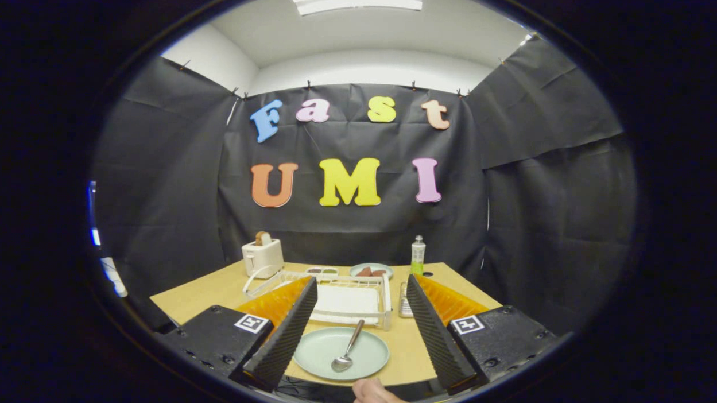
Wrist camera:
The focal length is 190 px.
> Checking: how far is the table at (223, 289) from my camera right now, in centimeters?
44.1 cm.
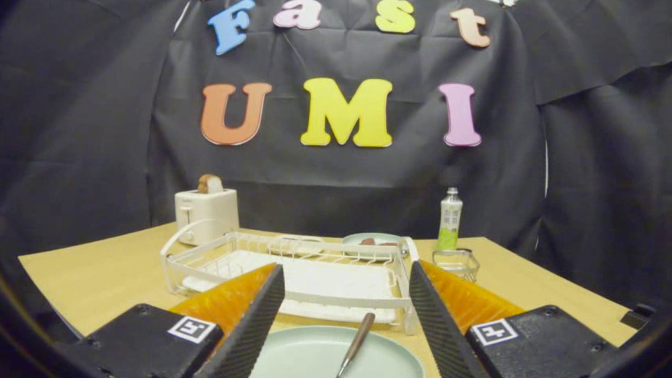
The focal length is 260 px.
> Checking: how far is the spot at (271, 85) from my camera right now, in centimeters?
92.0 cm.
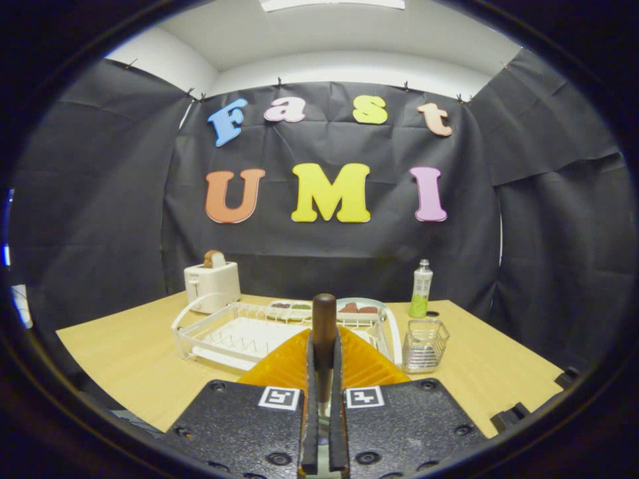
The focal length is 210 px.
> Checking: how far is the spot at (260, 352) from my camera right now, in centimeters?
34.5 cm.
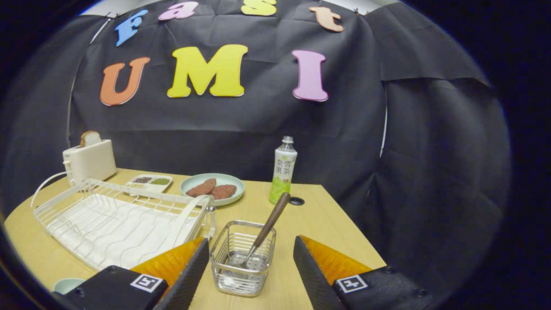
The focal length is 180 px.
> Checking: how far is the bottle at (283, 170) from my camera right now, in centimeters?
44.9 cm.
